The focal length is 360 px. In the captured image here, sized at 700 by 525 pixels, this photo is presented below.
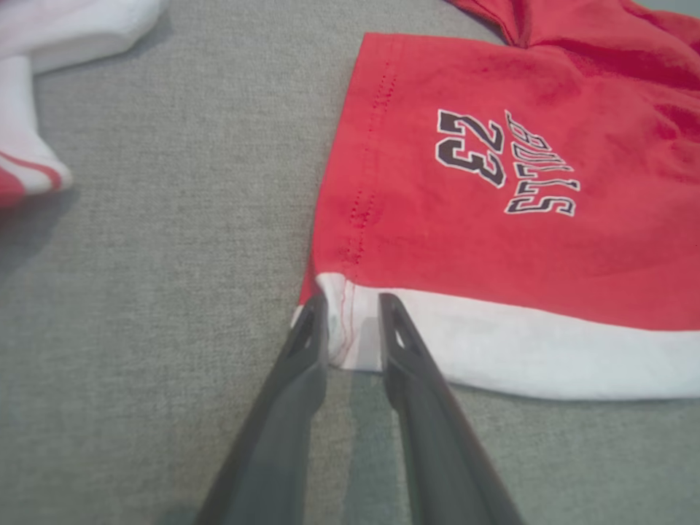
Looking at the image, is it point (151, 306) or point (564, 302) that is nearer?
point (151, 306)

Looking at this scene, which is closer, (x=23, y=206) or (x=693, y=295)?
(x=23, y=206)

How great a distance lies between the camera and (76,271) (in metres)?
0.10

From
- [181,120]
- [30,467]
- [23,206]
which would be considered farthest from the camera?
[181,120]

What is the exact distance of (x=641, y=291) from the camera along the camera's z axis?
0.13m

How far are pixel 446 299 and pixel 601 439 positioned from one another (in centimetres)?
7.3

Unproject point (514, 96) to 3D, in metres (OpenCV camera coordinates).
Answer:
(0.076, -0.077, 0.166)

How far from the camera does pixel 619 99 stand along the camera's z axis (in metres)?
0.18

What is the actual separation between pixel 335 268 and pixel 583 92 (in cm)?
17.2

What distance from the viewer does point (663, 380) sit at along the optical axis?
11.7cm

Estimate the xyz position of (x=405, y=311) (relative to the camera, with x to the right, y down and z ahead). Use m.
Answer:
(0.015, 0.013, 0.094)

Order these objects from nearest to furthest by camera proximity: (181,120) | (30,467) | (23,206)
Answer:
1. (30,467)
2. (23,206)
3. (181,120)

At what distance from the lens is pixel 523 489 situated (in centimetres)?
10.3

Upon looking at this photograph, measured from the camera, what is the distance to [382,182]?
0.13 meters

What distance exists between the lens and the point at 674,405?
4.97 inches

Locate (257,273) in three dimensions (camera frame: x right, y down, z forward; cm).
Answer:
(-2.8, 0.3, 11.0)

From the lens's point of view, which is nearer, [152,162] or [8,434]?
[8,434]

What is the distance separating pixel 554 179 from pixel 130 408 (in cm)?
16.5

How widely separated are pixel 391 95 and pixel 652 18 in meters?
0.21

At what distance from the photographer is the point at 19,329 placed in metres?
0.09

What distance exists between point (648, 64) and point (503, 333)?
0.673 ft

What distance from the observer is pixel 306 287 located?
0.11 meters

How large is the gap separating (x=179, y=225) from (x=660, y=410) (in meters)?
0.18
